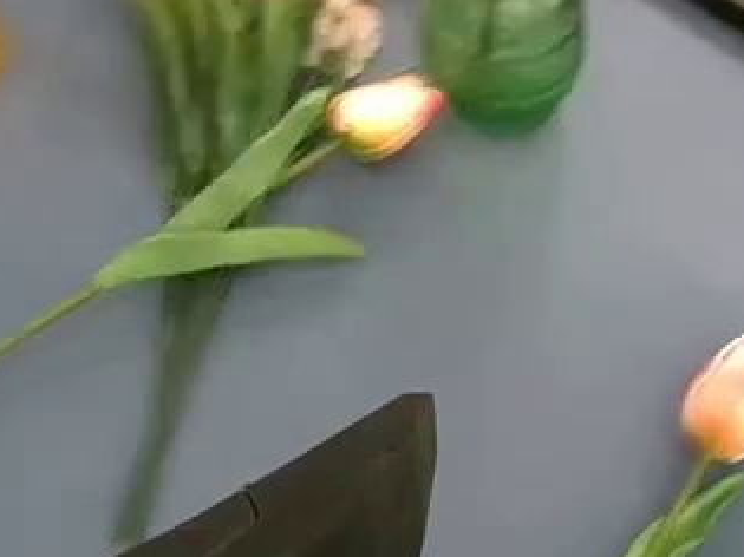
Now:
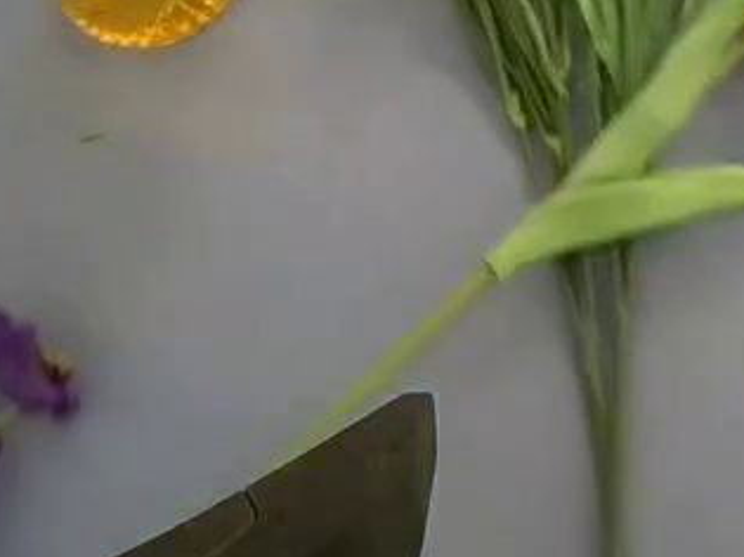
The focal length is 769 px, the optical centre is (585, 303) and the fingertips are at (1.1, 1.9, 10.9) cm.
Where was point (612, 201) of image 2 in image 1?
[193, 244]
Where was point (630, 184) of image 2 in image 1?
[209, 233]
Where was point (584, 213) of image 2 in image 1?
[167, 252]
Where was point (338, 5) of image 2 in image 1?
[70, 97]
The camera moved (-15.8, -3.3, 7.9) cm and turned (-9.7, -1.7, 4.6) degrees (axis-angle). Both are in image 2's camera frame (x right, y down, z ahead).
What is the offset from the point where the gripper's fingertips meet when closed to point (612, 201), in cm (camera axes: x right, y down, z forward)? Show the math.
Match in image 1: (193, 244)
Lens distortion: small
Corrected for the turn = (193, 244) rotated by (9.7, 1.7, -4.6) degrees = (204, 144)
Disparity in x = 204 - 612 = -408 px
Pixels from centre = 204 - 585 = -381 px
Depth = (focal length * move right - pixels from centre * move ahead) / disparity = (769 * (-15.8) - (-381) * 7.9) / (-408) = (-12150.2 - (-3009.9)) / (-408) = -9140.3 / (-408) = 22.4 cm
Right of the camera = (x - centre x) * depth / focal length = (612 - 585) * 22.4 / 769 = 0.8 cm
Down from the camera = (y - centre y) * depth / focal length = (201 - 303) * 22.4 / 769 = -3.0 cm
From the fingertips = (right, down, depth) - fingertips = (0.8, -3.0, 22.4) - (1.1, 1.9, 10.9) = (-0.3, -4.9, 11.5) cm
Would the fingertips close on that exact spot? no
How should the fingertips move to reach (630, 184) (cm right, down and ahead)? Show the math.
Match in image 1: (209, 233)
Lens distortion: small
Corrected for the turn = (209, 233) rotated by (9.7, 1.7, -4.6) degrees = (218, 131)
Disparity in x = 218 - 630 = -412 px
Pixels from centre = 218 - 585 = -367 px
Depth = (focal length * move right - pixels from centre * move ahead) / disparity = (769 * (-15.8) - (-367) * 7.9) / (-412) = (-12150.2 - (-2899.3)) / (-412) = -9250.9 / (-412) = 22.5 cm
Right of the camera = (x - centre x) * depth / focal length = (630 - 585) * 22.5 / 769 = 1.3 cm
Down from the camera = (y - centre y) * depth / focal length = (184 - 303) * 22.5 / 769 = -3.5 cm
From the fingertips = (right, down, depth) - fingertips = (1.3, -3.5, 22.5) - (1.1, 1.9, 10.9) = (0.2, -5.4, 11.6) cm
Would the fingertips close on that exact spot? no
